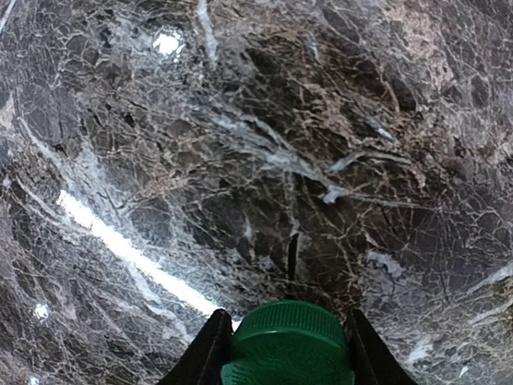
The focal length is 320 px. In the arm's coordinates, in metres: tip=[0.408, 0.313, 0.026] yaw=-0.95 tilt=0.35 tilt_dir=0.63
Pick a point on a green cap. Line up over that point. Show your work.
Green cap: at (288, 346)
Spot straight below the gripper: (287, 324)
Error right in the image ≈ 0.000 m
Error up in the image ≈ 0.005 m (measured in the arm's xy plane; from this camera angle, the point appears below the landing spot)
Image right, in the arm's axes = (cos(yaw), sin(yaw)) = (cos(-0.95), sin(-0.95)) = (0.582, -0.813)
Image up, in the arm's axes = (-sin(yaw), cos(yaw)) = (0.813, 0.582)
Move = error right × image right + error up × image up = 0.000 × (0.582, -0.813) + 0.005 × (0.813, 0.582) = (0.004, 0.003) m
Goal = tip + move = (0.408, 0.313) + (0.004, 0.003) = (0.412, 0.316) m
Length of the move = √(0.004² + 0.003²) = 0.005 m
Lined up before moving (within 0.02 m)? 0.005 < 0.02, so yes
